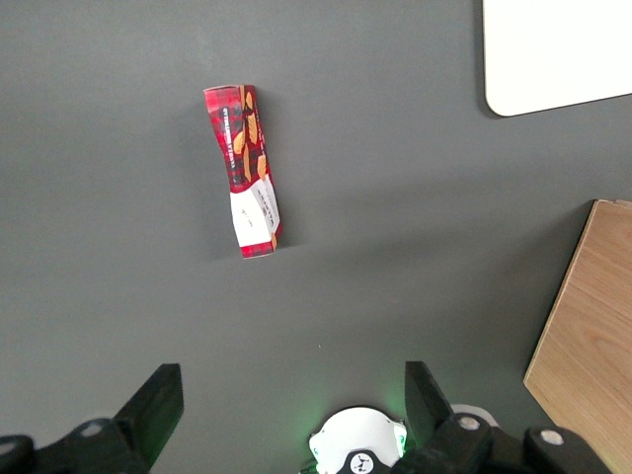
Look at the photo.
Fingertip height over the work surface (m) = 0.430
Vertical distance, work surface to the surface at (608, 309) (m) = 0.102
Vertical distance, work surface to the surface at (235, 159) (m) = 0.103
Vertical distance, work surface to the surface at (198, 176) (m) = 0.000
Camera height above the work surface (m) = 0.565
